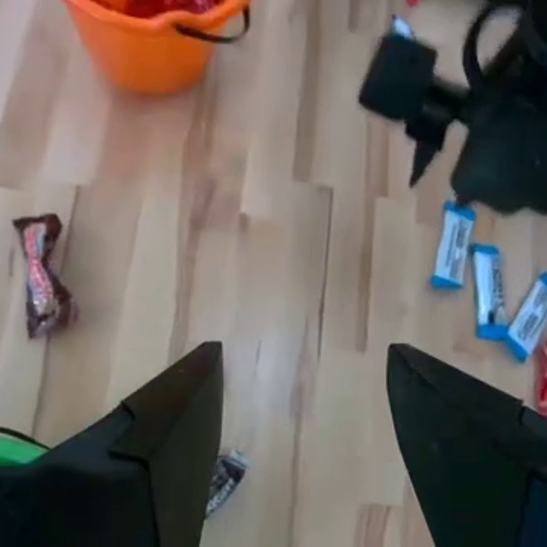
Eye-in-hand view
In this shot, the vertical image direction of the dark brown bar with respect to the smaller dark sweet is up.
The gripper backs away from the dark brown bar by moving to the right.
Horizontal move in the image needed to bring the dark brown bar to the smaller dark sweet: right.
